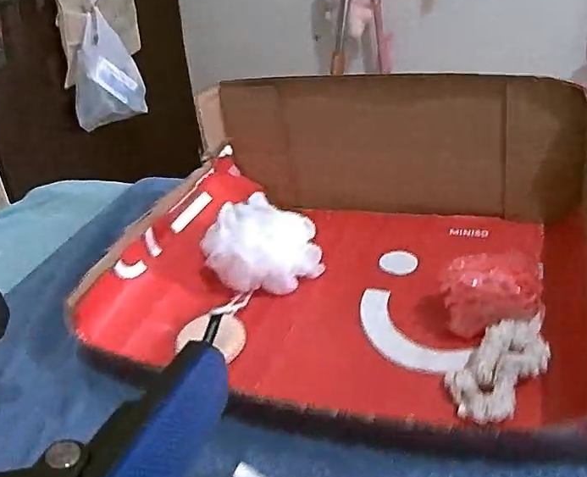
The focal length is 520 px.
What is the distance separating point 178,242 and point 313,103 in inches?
6.91

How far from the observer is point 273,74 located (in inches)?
62.57

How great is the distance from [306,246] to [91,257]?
0.848 feet

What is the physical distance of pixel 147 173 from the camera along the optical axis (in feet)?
5.436

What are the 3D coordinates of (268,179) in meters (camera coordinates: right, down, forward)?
(-0.027, -0.060, 0.534)

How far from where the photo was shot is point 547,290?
35.7cm

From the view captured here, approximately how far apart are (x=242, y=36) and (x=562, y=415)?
154.5cm

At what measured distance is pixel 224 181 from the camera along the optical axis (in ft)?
1.718

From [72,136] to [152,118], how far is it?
0.331 metres

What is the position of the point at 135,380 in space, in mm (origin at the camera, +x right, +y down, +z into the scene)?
(-119, 102, 358)

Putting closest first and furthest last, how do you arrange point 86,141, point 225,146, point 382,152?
point 382,152, point 225,146, point 86,141

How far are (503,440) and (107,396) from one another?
27.1cm

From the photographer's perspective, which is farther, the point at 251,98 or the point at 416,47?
the point at 416,47

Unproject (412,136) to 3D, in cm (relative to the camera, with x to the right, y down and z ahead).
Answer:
(10.4, -9.0, 44.3)

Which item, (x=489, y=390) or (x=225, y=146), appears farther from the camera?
(x=225, y=146)

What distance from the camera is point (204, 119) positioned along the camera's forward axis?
0.496 m

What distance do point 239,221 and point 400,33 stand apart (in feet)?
3.645

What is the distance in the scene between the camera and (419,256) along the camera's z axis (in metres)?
0.429

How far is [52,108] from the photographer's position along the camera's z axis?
1295 mm

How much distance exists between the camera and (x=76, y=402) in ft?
1.160

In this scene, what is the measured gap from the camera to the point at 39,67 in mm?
1232

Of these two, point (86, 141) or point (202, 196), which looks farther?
point (86, 141)

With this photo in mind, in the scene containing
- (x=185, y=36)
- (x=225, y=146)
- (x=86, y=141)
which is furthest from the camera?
(x=185, y=36)
